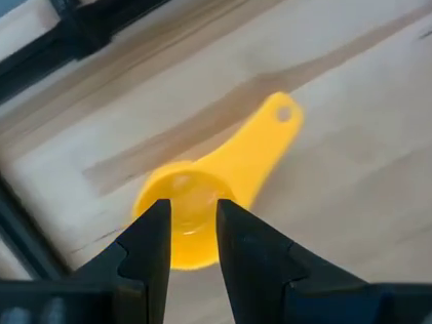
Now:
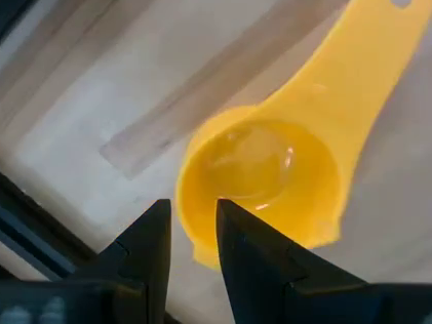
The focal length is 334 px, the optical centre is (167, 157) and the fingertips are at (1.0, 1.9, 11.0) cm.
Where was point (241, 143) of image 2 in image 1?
[180, 184]
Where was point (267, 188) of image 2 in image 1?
[194, 220]
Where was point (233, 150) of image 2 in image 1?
[174, 188]
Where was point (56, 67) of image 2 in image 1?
[65, 110]
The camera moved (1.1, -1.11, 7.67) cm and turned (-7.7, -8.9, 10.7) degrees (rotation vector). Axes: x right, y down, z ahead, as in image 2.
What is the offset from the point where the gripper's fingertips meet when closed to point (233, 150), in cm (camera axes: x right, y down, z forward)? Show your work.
Match in image 1: (174, 188)
Lens distortion: small
With the camera's turn undone = (174, 188) rotated by (7.7, 8.9, -10.7) degrees = (228, 137)
Parallax in y = 137 - 150 = -13 px
Pixels from centre = 137 - 157 = -20 px
Depth = (focal length * move down - pixels from centre * move ahead) / parallax = (334 * (-1.11) - (-20) * 7.67) / (-13) = (-370.74 - (-153.4)) / (-13) = -217.34 / (-13) = 16.7 cm
Right of the camera = (x - centre x) * depth / focal length = (233 - 167) * 16.7 / 334 = 3.3 cm
Down from the camera = (y - centre y) * depth / focal length = (150 - 157) * 16.7 / 334 = -0.3 cm
Offset = (right, down, depth) - fingertips = (3.3, -0.3, 16.7) - (1.0, 1.9, 11.0) = (2.3, -2.2, 5.7) cm
Is that point where the fingertips would close? no
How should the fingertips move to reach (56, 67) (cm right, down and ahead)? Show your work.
Match in image 1: (65, 110)
Lens distortion: small
With the camera's turn undone = (65, 110) rotated by (7.7, 8.9, -10.7) degrees = (107, 81)
Parallax in x = 107 - 56 = 51 px
Pixels from centre = 107 - 167 = -60 px
Depth = (focal length * move right - pixels from centre * move ahead) / parallax = (334 * 1.1 - (-60) * 7.67) / 51 = (367.4 - (-460.2)) / 51 = 827.6 / 51 = 16.2 cm
Right of the camera = (x - centre x) * depth / focal length = (56 - 167) * 16.2 / 334 = -5.4 cm
Down from the camera = (y - centre y) * depth / focal length = (67 - 157) * 16.2 / 334 = -4.4 cm
Offset = (right, down, depth) - fingertips = (-5.4, -4.4, 16.2) - (1.0, 1.9, 11.0) = (-6.4, -6.3, 5.2) cm
Is that point where the fingertips would close? no
